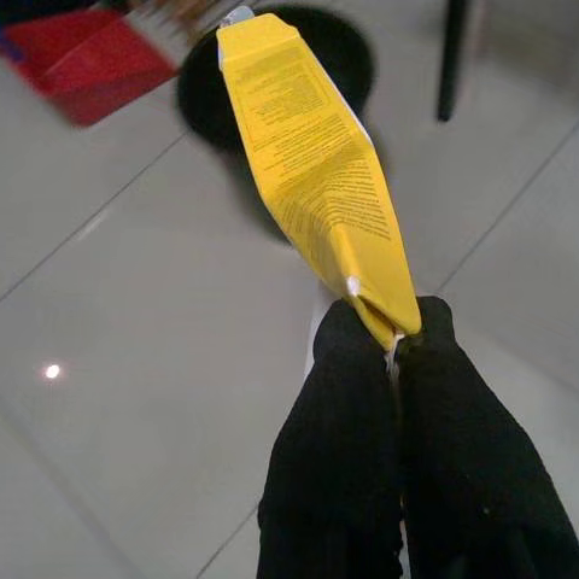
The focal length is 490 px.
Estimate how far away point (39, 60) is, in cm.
95.8
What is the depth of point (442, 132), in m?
0.803
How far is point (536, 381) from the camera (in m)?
0.633
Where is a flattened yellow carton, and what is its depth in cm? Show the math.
Location: (313, 169)
Opposite edges: (266, 207), (379, 161)
Size in the image = sqrt((379 - 266)^2 + (207 - 161)^2) = 122 px
Real size ≈ 3.2 cm
Depth = focal length * real size / size in the image = 490 * 3.2 / 122 = 12.9 cm
